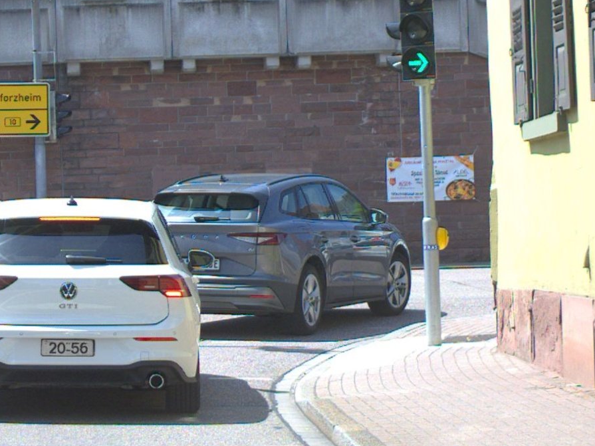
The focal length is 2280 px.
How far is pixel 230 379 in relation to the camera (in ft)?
59.1

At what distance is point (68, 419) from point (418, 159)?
29.7m

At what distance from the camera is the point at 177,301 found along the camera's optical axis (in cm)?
1467

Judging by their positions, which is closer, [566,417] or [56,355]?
[566,417]

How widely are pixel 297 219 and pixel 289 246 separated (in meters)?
0.38

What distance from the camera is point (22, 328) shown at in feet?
47.7

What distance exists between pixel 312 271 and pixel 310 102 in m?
21.8

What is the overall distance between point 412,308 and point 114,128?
62.7 feet

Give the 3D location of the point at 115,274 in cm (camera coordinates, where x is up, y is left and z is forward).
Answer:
(-33, 117, 1459)

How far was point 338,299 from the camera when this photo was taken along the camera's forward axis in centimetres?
2332

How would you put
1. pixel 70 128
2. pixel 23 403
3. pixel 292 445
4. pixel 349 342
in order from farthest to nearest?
pixel 70 128, pixel 349 342, pixel 23 403, pixel 292 445

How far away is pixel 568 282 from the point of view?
1664 centimetres

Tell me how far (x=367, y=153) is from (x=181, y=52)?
13.6ft

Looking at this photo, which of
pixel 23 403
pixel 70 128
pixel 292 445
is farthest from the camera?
pixel 70 128

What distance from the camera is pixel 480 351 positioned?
19260mm

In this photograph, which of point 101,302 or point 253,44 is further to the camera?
point 253,44

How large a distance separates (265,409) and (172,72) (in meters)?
28.4

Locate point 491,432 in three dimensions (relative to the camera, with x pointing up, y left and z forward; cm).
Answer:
(-118, -110, 1304)

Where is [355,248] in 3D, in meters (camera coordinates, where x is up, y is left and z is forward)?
(-0.27, -0.60, 23.61)

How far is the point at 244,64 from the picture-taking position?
144 ft

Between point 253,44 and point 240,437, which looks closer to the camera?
point 240,437

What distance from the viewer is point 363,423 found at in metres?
13.8

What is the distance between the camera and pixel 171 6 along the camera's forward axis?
4321 cm
